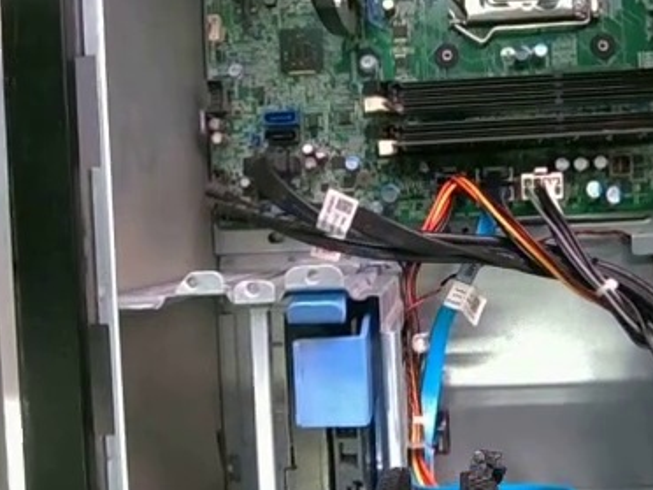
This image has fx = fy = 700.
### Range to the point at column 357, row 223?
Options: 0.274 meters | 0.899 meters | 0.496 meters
0.274 meters

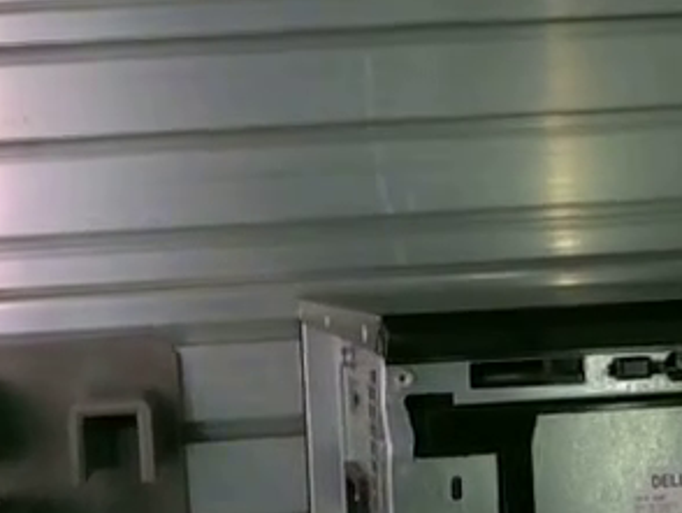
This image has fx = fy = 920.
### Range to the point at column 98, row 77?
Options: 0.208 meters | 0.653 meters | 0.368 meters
0.368 meters

